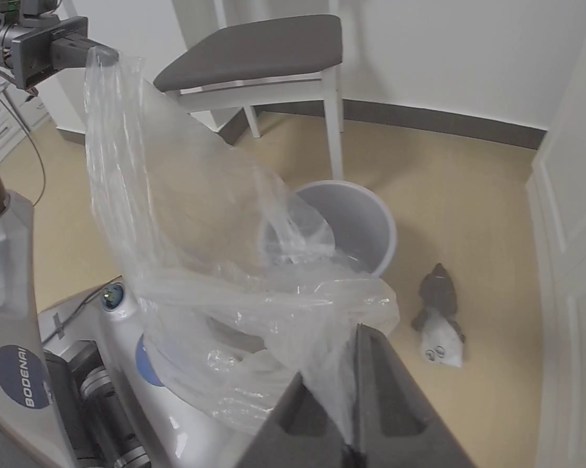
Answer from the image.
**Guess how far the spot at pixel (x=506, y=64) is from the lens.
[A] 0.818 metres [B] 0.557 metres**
[B]

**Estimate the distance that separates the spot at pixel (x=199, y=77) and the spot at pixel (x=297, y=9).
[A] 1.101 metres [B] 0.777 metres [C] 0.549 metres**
[C]

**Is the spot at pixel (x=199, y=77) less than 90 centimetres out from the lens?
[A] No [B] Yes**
[B]

